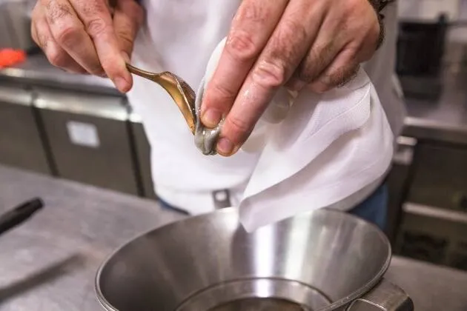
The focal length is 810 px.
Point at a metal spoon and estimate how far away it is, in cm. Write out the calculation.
Pixel: (174, 92)
Edge pixels: (127, 64), (196, 113)
Size in the image = sqrt((196 - 127)^2 + (113 - 64)^2) = 85 px
Real size: about 5.9 cm
Distance from the camera = focal length * real size / size in the image = 810 * 5.9 / 85 = 56.2 cm
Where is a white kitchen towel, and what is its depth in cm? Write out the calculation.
Pixel: (317, 152)
Edge pixels: (240, 212), (388, 69)
Size in the image = sqrt((388 - 240)^2 + (212 - 69)^2) = 206 px
Real size: about 15.6 cm
Distance from the camera = focal length * real size / size in the image = 810 * 15.6 / 206 = 61.3 cm
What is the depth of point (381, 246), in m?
0.563
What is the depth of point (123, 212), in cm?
83.3
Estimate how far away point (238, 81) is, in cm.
53.3
